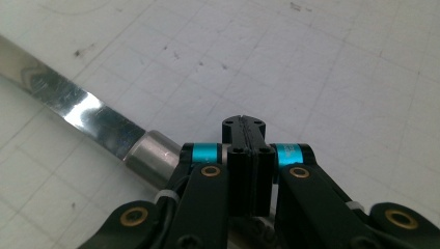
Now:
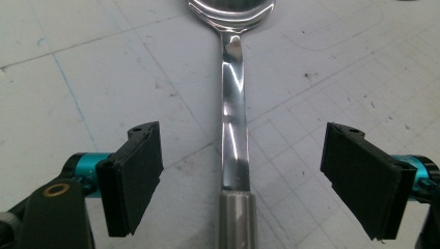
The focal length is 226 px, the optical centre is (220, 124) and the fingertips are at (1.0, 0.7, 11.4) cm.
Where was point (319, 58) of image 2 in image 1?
[96, 21]
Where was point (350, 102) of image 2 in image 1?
[143, 65]
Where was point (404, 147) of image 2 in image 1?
[220, 98]
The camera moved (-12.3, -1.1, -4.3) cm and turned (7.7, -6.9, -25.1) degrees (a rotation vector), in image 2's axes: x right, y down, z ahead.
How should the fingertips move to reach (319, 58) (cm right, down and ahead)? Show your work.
Match in image 1: (96, 21)
Lens distortion: small
Corrected for the turn = (96, 21) rotated by (-7.7, 6.9, 25.1) degrees = (177, 26)
Parallax in x = 177 - 319 = -142 px
Pixels from centre = 177 - 220 = -43 px
Depth = (focal length * move right - pixels from centre * move ahead) / parallax = (226 * (-12.3) - (-43) * (-4.3)) / (-142) = (-2779.8 - 184.9) / (-142) = -2964.7 / (-142) = 20.9 cm
Right of the camera = (x - centre x) * depth / focal length = (319 - 220) * 20.9 / 226 = 9.2 cm
Down from the camera = (y - centre y) * depth / focal length = (58 - 124) * 20.9 / 226 = -6.1 cm
From the fingertips = (right, down, depth) - fingertips = (9.2, -6.1, 20.9) - (1.0, 0.7, 11.4) = (8.2, -6.8, 9.5) cm
Between the fingers? no
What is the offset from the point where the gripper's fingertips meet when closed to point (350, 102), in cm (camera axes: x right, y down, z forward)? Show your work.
Match in image 1: (143, 65)
Lens distortion: small
Corrected for the turn = (143, 65) rotated by (-7.7, 6.9, 25.1) degrees = (197, 77)
Parallax in x = 197 - 350 = -153 px
Pixels from centre = 197 - 220 = -23 px
Depth = (focal length * move right - pixels from centre * move ahead) / parallax = (226 * (-12.3) - (-23) * (-4.3)) / (-153) = (-2779.8 - 98.9) / (-153) = -2878.7 / (-153) = 18.8 cm
Right of the camera = (x - centre x) * depth / focal length = (350 - 220) * 18.8 / 226 = 10.8 cm
Down from the camera = (y - centre y) * depth / focal length = (102 - 124) * 18.8 / 226 = -1.8 cm
From the fingertips = (right, down, depth) - fingertips = (10.8, -1.8, 18.8) - (1.0, 0.7, 11.4) = (9.8, -2.5, 7.4) cm
Between the fingers? no
